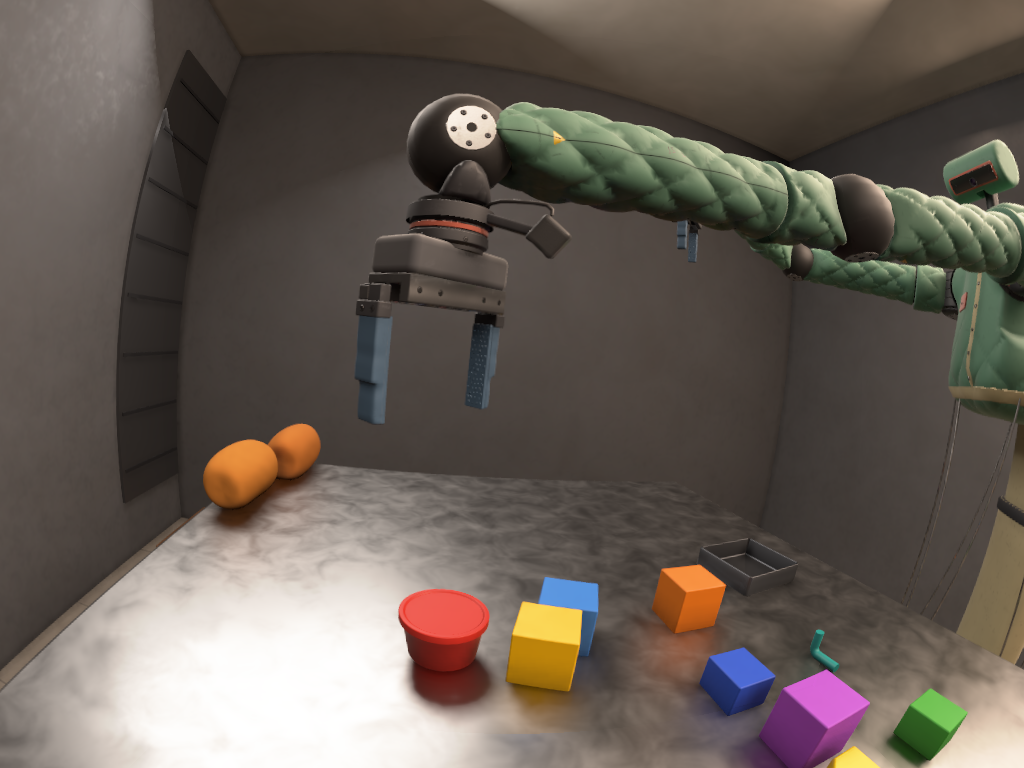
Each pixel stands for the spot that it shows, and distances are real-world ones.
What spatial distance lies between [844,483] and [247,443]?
118.57 inches

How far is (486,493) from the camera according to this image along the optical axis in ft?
3.275

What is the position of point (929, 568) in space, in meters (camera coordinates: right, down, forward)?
(2.199, 0.972, 1.462)

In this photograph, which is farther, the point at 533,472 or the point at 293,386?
the point at 533,472

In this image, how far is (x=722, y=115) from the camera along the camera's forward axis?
7.839 feet

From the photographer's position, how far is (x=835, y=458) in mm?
2306

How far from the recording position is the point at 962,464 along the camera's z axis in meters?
1.390

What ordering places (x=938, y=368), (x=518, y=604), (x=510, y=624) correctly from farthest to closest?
(x=938, y=368)
(x=518, y=604)
(x=510, y=624)

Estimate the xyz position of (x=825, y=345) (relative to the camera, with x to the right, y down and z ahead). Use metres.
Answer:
(2.105, -0.259, 2.472)

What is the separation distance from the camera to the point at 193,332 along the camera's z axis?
208.3 cm

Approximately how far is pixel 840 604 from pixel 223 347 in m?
2.736

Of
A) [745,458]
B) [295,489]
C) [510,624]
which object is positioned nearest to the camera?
[510,624]

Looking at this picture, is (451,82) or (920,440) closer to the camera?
(920,440)

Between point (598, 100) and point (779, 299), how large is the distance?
6.125ft

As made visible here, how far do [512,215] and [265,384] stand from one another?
1.669 metres

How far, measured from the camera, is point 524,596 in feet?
1.832

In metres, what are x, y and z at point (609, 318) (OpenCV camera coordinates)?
(0.569, -0.382, 2.539)

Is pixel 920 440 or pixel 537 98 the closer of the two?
pixel 920 440

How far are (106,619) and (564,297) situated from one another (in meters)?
2.424

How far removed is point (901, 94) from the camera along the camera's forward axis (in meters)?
1.454

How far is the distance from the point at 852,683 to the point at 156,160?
2.790m

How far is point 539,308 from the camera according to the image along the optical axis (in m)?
2.455

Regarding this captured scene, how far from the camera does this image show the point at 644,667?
0.407 m
